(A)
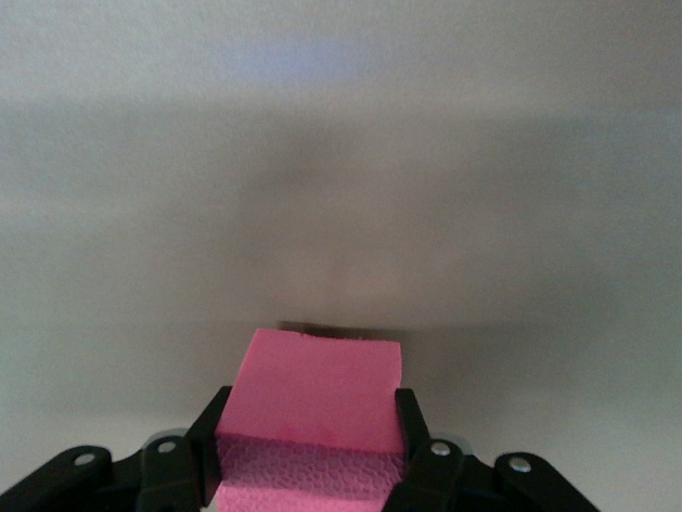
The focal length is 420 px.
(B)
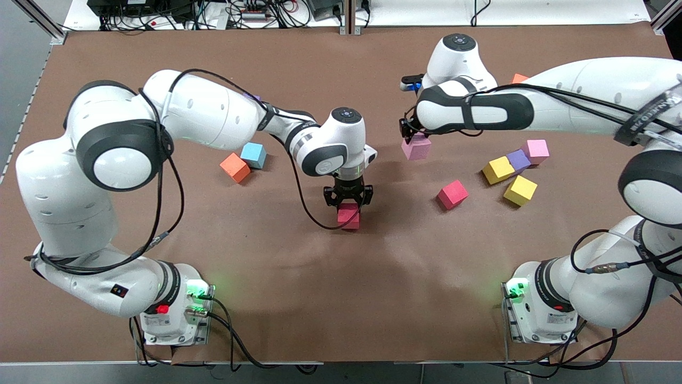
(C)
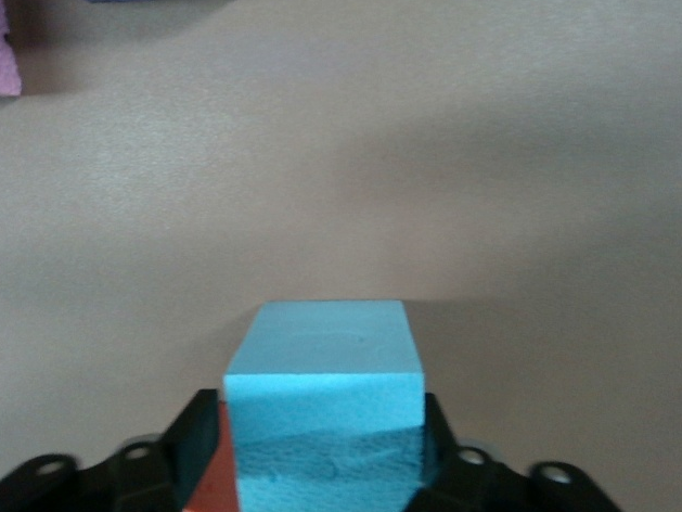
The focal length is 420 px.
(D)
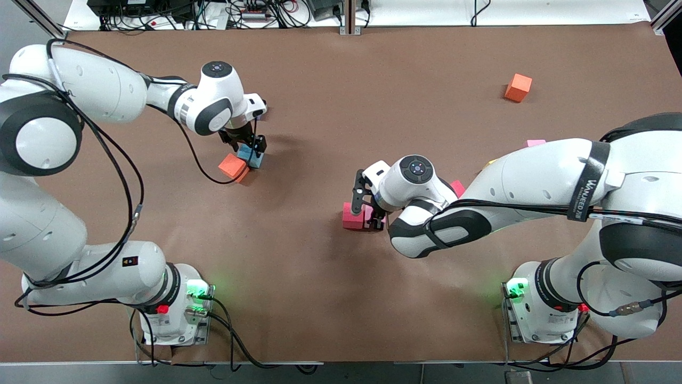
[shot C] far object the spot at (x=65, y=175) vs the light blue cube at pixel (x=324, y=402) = The spot at (x=65, y=175).
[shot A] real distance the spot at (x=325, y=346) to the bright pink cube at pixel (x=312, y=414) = 1.3 in.
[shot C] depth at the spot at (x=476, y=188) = 6.6 in.
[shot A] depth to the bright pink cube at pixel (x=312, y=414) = 5.1 in.
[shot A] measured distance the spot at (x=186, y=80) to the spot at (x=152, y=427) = 6.6 in.
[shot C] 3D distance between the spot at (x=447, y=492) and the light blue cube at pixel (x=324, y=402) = 1.7 in.
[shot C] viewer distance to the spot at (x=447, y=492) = 3.5 in.
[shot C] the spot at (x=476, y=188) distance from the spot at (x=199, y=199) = 4.4 in.
